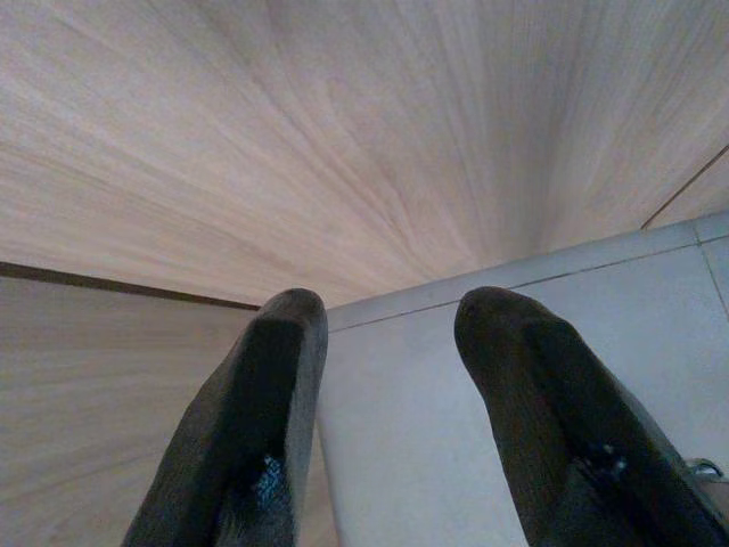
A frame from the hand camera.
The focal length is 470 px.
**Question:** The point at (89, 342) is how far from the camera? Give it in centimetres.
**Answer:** 38.3 cm

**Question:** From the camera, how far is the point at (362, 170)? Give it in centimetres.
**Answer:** 28.6 cm

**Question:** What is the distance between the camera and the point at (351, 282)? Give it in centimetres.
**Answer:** 61.2 cm

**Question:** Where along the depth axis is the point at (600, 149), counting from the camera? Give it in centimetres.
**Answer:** 33.6 cm

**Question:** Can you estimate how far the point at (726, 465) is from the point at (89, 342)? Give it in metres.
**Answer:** 0.751 m

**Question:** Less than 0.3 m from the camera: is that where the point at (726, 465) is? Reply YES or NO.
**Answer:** NO

